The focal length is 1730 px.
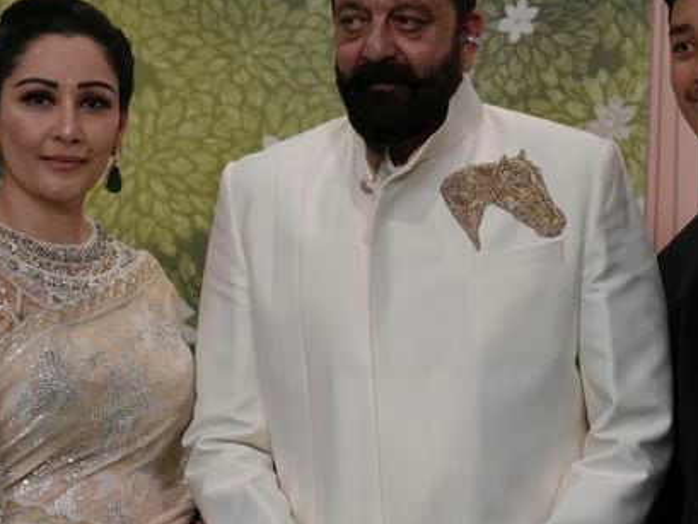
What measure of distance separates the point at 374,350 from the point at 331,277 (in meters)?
0.14

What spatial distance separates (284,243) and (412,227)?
0.21 m

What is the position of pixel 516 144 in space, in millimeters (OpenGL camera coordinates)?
(255, 179, -2665)

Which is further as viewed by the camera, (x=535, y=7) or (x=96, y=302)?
(x=535, y=7)

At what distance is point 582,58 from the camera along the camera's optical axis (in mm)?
3911

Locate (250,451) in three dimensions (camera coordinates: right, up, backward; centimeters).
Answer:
(-15, -29, -265)

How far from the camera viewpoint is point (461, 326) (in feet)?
8.36

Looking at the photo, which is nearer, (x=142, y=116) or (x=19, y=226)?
(x=19, y=226)

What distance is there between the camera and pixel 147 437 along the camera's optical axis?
2720mm

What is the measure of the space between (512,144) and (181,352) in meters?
0.64

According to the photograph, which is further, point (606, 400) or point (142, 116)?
point (142, 116)

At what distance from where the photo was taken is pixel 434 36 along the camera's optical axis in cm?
260

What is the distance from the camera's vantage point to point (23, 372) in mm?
2608

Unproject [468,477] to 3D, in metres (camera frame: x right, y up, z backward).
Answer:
(0.17, -0.31, -2.51)

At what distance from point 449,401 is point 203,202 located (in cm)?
150

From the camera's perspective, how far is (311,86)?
393 cm

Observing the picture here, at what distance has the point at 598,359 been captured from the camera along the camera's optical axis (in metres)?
2.54

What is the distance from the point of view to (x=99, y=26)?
9.28 feet

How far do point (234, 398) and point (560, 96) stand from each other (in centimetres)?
149

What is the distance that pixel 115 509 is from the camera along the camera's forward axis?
2.66 m

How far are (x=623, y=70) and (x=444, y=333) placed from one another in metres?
1.53
